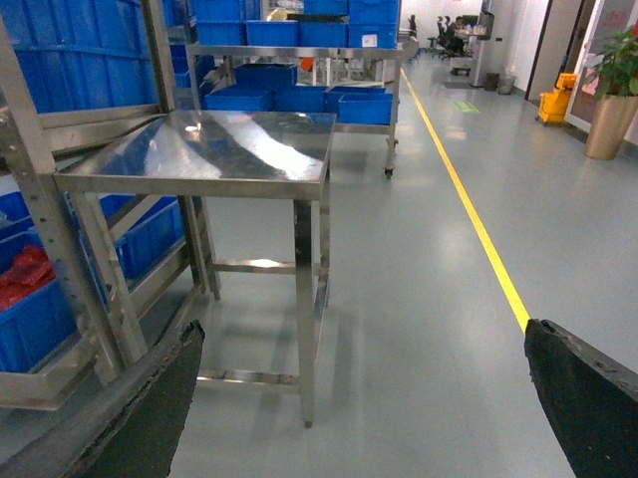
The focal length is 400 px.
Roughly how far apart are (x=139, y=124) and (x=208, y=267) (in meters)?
0.64

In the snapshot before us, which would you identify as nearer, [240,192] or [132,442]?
[132,442]

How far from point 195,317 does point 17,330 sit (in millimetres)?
761

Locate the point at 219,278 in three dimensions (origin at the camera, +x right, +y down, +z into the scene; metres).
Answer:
(-0.448, 0.124, 1.695)

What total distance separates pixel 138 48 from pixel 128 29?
2.50 inches

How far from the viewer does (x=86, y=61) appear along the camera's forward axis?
103.2 centimetres

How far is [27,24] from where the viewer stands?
95.7 centimetres

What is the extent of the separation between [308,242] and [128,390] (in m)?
0.78

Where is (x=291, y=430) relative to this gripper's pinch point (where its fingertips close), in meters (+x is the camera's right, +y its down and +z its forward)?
(-0.111, 0.513, 1.080)

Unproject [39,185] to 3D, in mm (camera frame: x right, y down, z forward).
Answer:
(-555, -123, 775)

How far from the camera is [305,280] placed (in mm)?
896

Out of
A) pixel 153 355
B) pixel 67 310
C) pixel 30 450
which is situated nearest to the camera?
pixel 30 450

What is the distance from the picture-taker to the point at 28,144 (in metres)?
0.74

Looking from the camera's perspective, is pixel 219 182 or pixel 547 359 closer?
pixel 547 359

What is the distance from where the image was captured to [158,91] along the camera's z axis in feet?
4.22

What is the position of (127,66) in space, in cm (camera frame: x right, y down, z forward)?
(-59.5, -54.9, 119.6)

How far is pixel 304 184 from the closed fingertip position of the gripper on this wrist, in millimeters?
694

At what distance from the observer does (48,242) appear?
845 millimetres

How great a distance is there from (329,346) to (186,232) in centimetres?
69.1

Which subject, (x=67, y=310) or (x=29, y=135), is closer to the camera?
(x=29, y=135)

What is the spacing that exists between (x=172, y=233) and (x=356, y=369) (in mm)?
870

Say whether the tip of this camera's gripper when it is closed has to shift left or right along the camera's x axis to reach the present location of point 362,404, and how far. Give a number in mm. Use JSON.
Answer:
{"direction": "right", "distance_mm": 105}

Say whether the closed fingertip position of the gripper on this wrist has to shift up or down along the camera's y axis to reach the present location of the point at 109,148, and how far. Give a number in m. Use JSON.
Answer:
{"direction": "up", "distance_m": 0.261}

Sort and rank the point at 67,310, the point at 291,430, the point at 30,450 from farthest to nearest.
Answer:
the point at 291,430 → the point at 67,310 → the point at 30,450

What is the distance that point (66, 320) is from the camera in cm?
101.5

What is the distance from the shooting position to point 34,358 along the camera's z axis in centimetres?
92.8

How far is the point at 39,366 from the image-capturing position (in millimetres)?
933
